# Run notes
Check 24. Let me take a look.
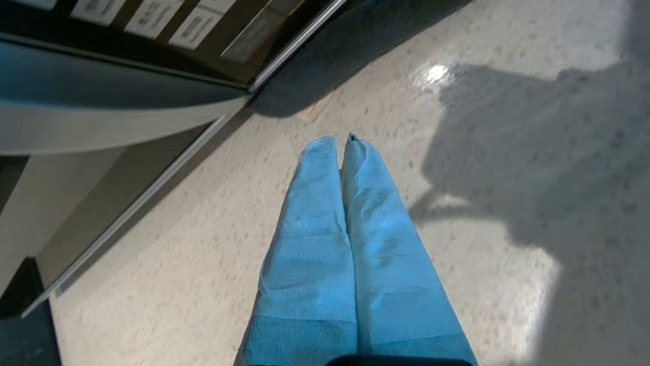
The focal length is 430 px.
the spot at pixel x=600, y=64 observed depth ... 6.3 inches
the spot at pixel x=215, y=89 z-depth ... 8.7 inches
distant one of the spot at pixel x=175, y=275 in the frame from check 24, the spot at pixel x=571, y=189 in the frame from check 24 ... the spot at pixel x=175, y=275 in the frame from check 24
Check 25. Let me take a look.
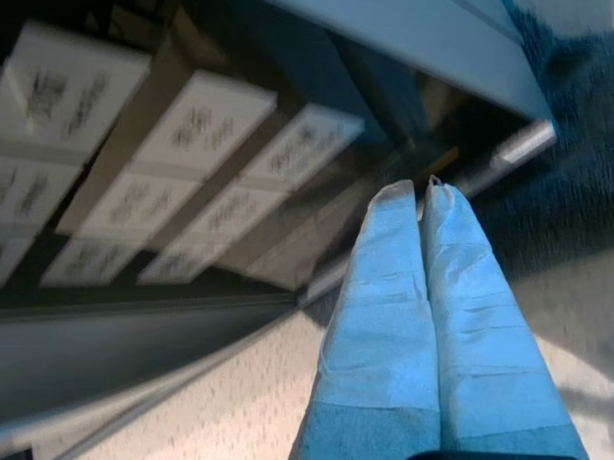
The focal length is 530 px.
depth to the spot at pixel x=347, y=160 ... 4.5 inches
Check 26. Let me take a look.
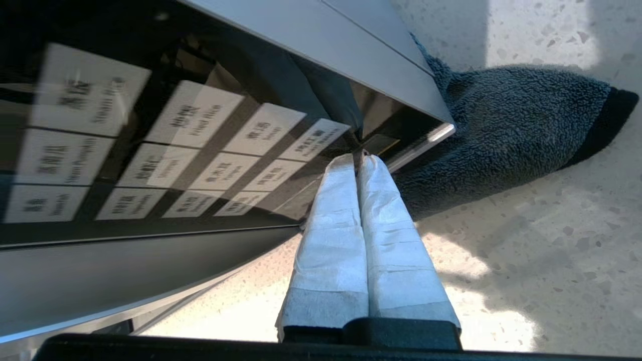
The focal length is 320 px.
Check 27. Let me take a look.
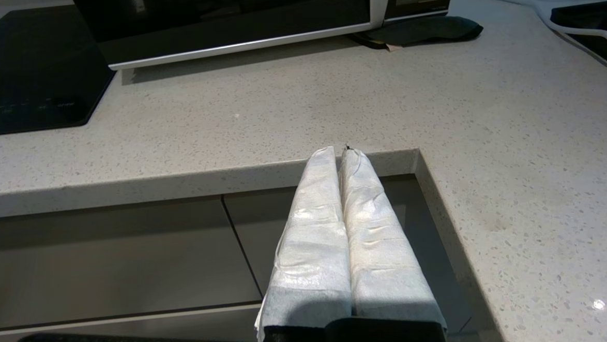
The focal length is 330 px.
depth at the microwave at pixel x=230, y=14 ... 16.9 inches
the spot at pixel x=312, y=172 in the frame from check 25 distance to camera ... 4.5 inches
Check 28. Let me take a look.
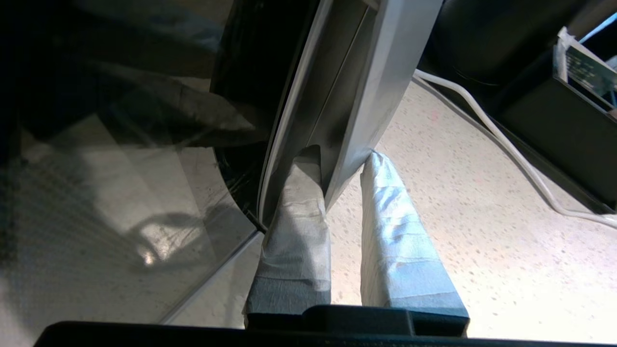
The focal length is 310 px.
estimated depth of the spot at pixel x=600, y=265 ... 13.4 inches
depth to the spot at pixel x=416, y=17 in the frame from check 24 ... 7.8 inches
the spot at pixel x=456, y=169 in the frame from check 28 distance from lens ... 13.3 inches
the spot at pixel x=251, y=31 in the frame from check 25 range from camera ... 2.9 inches
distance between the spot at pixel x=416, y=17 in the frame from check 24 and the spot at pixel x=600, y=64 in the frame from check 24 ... 3.0 inches
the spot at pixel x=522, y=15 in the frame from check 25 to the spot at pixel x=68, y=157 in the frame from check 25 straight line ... 5.1 inches
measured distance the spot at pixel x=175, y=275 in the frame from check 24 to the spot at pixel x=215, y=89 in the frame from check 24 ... 6.5 inches
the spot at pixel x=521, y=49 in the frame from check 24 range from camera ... 6.8 inches
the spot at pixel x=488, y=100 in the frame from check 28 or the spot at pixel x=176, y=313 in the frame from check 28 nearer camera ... the spot at pixel x=176, y=313 in the frame from check 28
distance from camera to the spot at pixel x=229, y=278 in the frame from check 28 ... 9.8 inches
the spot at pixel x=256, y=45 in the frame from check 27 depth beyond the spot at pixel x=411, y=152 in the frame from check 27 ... 5.0 inches
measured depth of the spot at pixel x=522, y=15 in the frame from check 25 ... 5.9 inches
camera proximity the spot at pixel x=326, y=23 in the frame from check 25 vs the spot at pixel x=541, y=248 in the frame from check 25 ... the spot at pixel x=326, y=23 in the frame from check 25
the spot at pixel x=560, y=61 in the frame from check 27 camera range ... 15.1 inches
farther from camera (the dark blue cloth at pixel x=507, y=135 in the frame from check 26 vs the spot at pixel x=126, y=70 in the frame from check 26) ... the dark blue cloth at pixel x=507, y=135 in the frame from check 26
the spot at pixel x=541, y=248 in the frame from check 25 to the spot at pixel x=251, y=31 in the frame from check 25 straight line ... 4.7 inches
